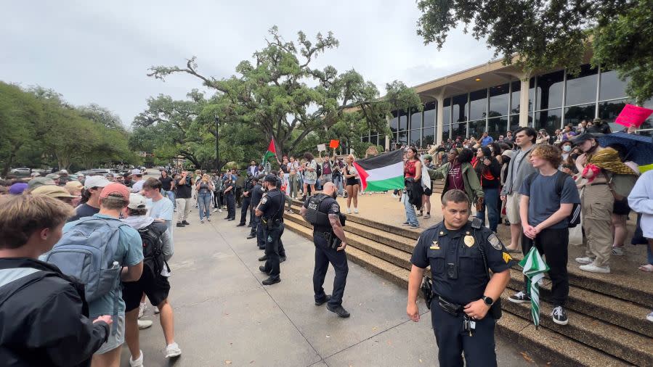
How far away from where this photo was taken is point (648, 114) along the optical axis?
221 inches

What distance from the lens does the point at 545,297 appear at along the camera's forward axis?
3152 millimetres

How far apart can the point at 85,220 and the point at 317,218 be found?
94.3 inches

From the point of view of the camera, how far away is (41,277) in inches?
46.6

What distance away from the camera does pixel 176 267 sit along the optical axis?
5.77 meters

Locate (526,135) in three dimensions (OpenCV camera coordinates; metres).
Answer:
(2.76, -0.66, 3.81)

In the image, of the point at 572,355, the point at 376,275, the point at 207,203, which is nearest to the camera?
the point at 572,355

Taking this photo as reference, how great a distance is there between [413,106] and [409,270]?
1890cm

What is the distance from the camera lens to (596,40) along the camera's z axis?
741cm

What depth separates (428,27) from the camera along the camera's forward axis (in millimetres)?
6453

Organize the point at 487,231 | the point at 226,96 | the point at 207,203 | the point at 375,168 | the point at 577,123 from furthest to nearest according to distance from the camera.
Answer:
the point at 226,96 > the point at 577,123 > the point at 207,203 > the point at 375,168 > the point at 487,231

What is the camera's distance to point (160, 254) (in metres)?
2.84

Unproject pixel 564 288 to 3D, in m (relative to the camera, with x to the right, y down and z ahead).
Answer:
(2.40, 1.06, 2.79)

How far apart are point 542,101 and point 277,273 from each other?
62.4 ft

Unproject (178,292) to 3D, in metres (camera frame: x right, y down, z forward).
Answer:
(-2.44, 1.80, 4.56)

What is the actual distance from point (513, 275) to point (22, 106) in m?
35.7

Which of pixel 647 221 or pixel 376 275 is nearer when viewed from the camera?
pixel 647 221

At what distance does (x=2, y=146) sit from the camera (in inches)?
830

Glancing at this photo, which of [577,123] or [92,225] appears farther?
[577,123]

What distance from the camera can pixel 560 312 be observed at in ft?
9.17

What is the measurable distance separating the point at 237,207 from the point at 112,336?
38.5 ft

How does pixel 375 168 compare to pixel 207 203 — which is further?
pixel 207 203

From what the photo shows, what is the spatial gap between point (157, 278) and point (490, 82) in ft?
70.2
